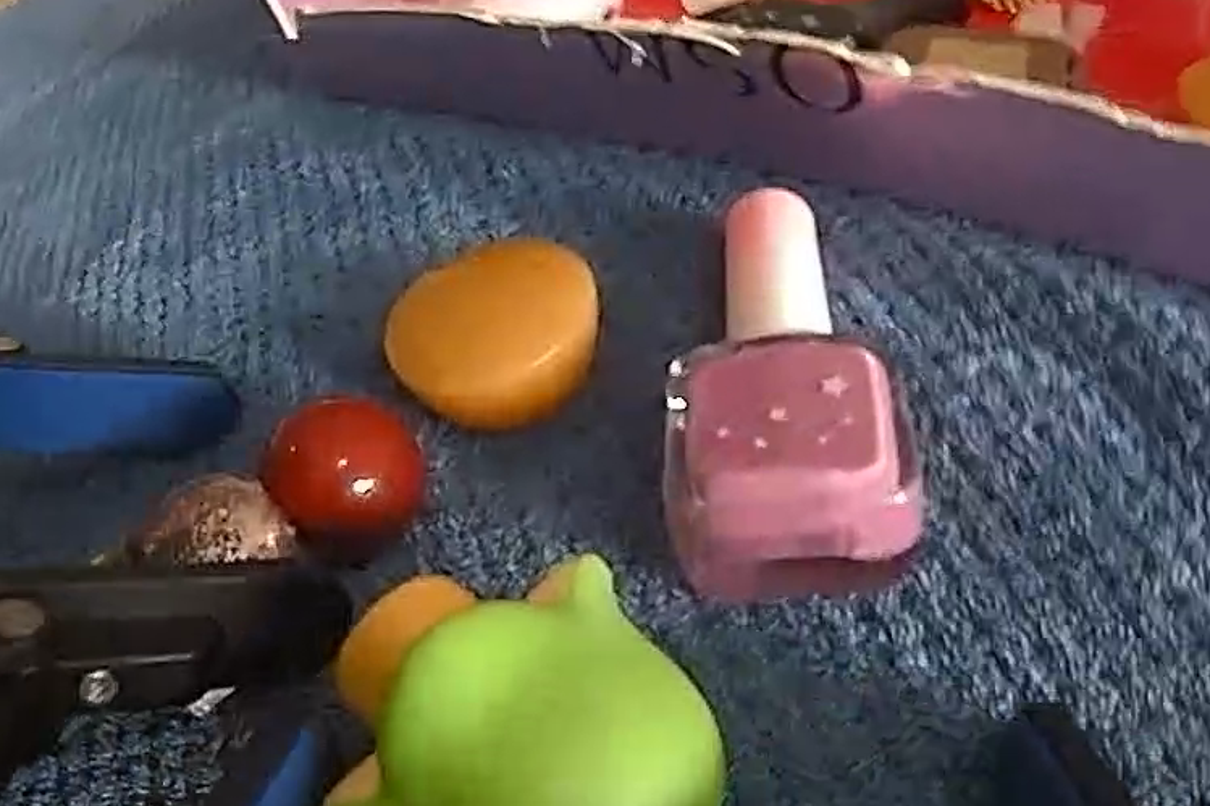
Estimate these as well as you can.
Would the lens need a shorter focus distance for the green toy than for the orange disc?

yes

In Hebrew reading order, which of the orange disc or the pink nail polish bottle at <790, 435> would be read first?

the pink nail polish bottle

In a horizontally flipped copy of this photo, is the pink nail polish bottle at <790, 435> to the left or right of the green toy?

left

With only the camera's flash lighting them and equally reflective surfaces, which should I tell someone will look brighter, the green toy or the orange disc?

the green toy

